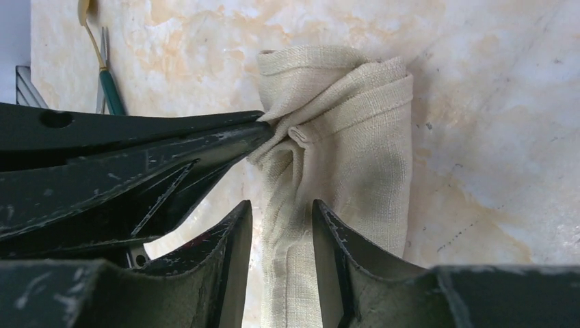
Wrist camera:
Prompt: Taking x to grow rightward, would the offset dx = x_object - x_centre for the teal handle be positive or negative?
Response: negative

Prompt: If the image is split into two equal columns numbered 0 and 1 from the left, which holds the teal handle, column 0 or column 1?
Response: column 0

